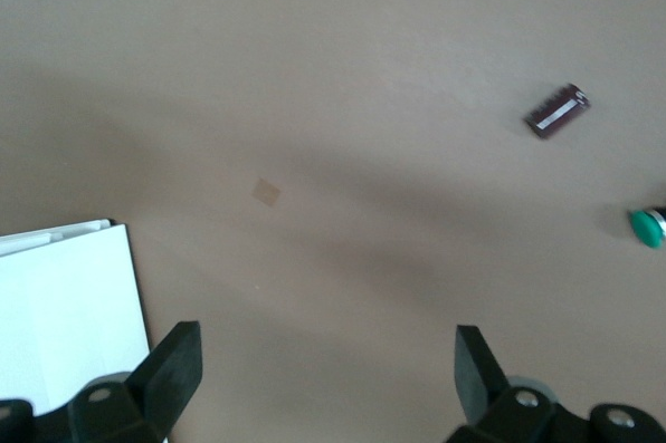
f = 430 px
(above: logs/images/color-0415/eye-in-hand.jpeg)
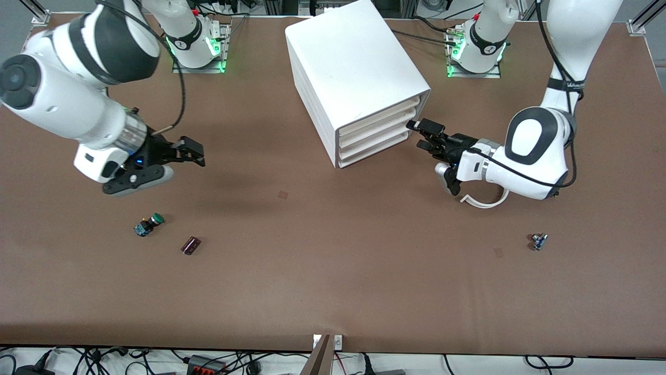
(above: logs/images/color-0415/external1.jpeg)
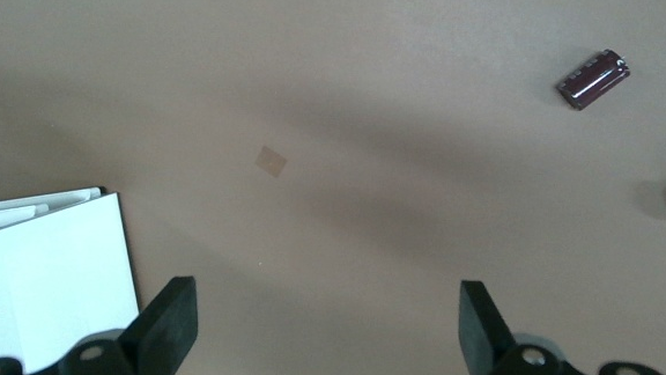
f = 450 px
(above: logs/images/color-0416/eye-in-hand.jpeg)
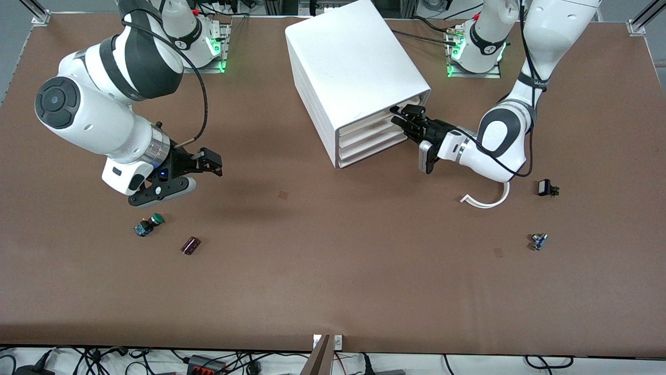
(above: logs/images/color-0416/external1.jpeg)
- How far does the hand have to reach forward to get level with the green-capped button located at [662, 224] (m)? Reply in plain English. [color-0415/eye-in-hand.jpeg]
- Something like 0.230 m.
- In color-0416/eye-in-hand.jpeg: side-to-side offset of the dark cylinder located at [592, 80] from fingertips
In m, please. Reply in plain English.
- 0.210 m right, roughly.
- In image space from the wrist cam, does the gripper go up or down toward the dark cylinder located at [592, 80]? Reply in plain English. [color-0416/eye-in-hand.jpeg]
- Move the hand up.
